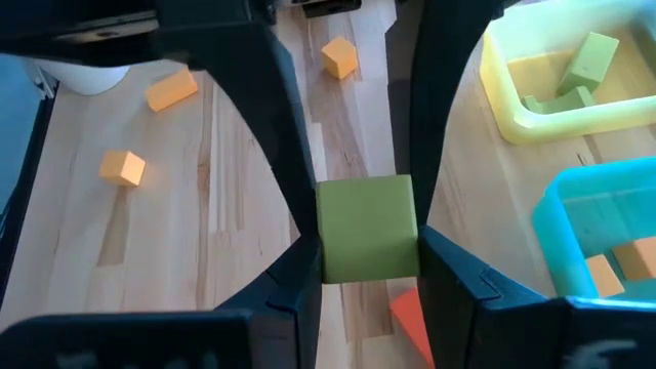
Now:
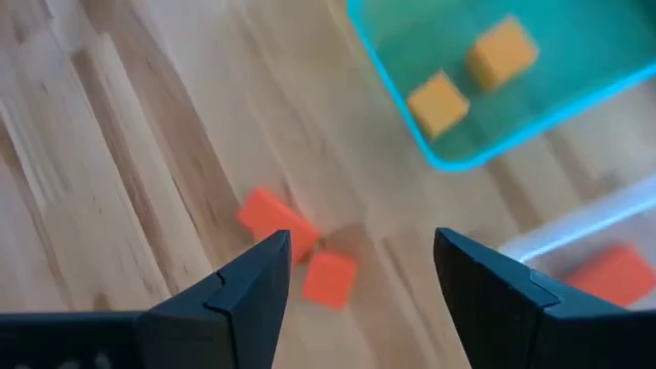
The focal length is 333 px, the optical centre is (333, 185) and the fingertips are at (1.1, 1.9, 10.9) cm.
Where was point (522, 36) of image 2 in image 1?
out of view
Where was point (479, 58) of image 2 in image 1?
[635, 253]
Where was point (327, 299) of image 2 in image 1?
out of view
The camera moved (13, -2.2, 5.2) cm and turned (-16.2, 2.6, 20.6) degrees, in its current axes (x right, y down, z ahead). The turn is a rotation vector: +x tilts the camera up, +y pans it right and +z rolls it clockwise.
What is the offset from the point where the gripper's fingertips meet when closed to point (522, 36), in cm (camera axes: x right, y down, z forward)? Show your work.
Match in image 1: out of view, so can't triangulate
Estimated depth ≈ 20.9 cm
Right of the camera ≈ 12.0 cm
Down from the camera ≈ -9.5 cm
Offset = (right, down, depth) - fingertips = (12.0, -9.5, 20.9) - (1.1, 1.9, 10.9) = (10.9, -11.4, 10.0) cm
Would closing now pinch that exact spot? no
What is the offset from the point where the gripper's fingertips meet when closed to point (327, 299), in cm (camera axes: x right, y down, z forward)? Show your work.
Match in image 1: out of view, so can't triangulate
Estimated depth ≈ 22.4 cm
Right of the camera = (x - centre x) · depth / focal length = (327 - 333) · 22.4 / 333 = -0.4 cm
Down from the camera = (y - centre y) · depth / focal length = (299 - 185) · 22.4 / 333 = 7.7 cm
Offset = (right, down, depth) - fingertips = (-0.4, 7.7, 22.4) - (1.1, 1.9, 10.9) = (-1.5, 5.8, 11.5) cm
Would closing now pinch that exact spot? no
